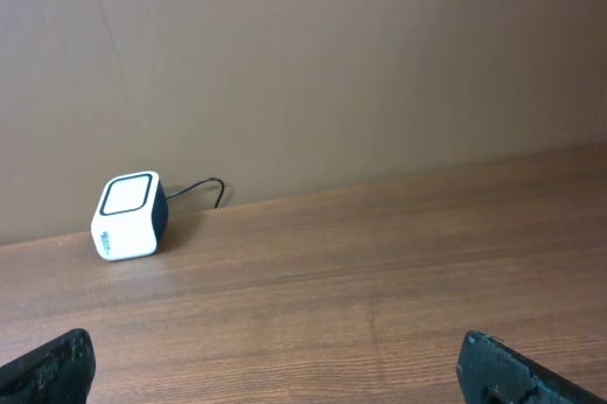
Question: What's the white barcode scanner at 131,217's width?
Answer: 107 mm

